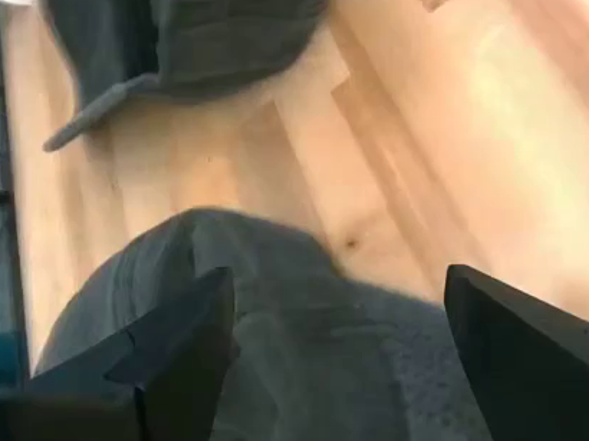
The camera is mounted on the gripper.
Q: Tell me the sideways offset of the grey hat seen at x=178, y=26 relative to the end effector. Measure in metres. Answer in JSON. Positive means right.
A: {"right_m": -0.06}
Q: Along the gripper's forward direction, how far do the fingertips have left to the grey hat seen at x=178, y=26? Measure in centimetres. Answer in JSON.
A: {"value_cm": 11}
